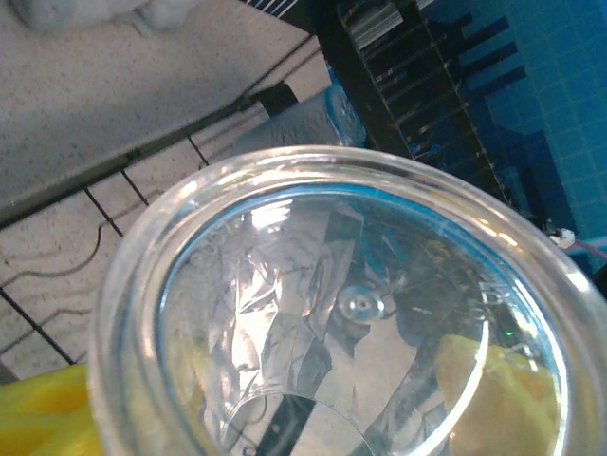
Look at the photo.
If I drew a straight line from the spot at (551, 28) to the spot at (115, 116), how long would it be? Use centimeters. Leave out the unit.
62.6
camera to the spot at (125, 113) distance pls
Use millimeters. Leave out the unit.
369
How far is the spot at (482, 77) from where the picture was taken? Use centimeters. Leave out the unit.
62.3
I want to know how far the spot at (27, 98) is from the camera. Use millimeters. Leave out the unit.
305
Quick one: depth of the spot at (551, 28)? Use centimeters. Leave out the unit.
55.6
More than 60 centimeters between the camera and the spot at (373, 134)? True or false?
False
